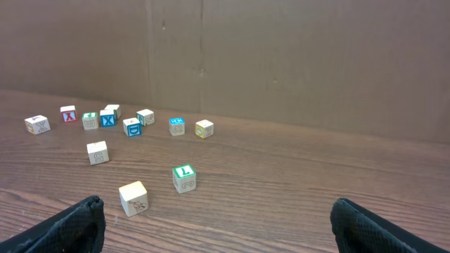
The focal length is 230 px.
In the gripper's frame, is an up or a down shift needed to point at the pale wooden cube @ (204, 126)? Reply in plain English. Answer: In the end effector's frame, pointing straight at the pale wooden cube @ (204, 126) requires the gripper to move down.
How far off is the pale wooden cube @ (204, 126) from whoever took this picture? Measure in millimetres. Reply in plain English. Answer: As far as I can tell, the pale wooden cube @ (204, 126) is 508 mm from the camera.
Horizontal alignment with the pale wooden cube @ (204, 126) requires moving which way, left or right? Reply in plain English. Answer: Horizontally, the pale wooden cube @ (204, 126) is offset from the gripper to the left.
